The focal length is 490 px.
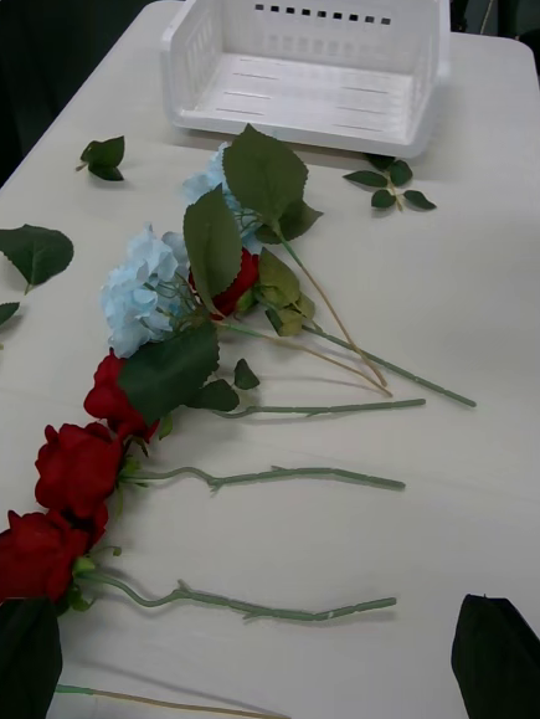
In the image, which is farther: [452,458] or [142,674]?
[452,458]

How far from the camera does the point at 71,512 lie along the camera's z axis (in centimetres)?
36.5

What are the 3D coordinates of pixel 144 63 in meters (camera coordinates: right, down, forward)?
(-0.213, -0.504, 0.827)

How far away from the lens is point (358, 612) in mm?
370

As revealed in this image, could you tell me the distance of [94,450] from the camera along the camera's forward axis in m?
0.374

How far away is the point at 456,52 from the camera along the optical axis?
0.868 meters

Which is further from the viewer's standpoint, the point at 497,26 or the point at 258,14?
the point at 497,26

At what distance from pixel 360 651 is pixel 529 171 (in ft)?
2.133

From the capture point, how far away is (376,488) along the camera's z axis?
42.5cm

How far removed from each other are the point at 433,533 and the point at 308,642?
135 mm

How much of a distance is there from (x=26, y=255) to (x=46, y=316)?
0.258ft

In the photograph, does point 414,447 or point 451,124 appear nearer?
point 414,447

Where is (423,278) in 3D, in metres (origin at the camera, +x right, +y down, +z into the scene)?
(0.176, -0.093, 0.564)

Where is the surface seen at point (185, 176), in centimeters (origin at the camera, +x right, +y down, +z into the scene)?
(-11.4, -24.6, 65.8)

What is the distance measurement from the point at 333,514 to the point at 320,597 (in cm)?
6.7

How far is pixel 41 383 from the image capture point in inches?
18.59

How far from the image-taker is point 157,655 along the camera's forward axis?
34.9 cm

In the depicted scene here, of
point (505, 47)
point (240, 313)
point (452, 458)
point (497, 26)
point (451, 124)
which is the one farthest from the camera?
point (497, 26)

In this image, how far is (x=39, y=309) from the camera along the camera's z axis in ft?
1.716

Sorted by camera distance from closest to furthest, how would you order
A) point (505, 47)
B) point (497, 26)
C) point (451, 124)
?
point (451, 124)
point (505, 47)
point (497, 26)

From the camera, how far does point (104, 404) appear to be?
1.316ft

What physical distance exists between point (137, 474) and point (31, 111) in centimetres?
220.7

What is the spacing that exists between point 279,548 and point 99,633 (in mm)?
150
